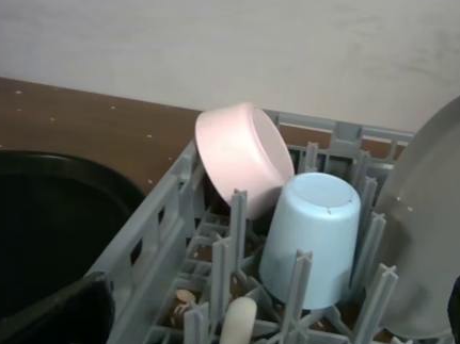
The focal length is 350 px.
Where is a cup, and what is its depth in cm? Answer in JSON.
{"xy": [314, 226], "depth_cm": 23.1}
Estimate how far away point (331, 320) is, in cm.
26.2
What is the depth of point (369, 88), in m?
0.576
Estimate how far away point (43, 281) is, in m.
0.280
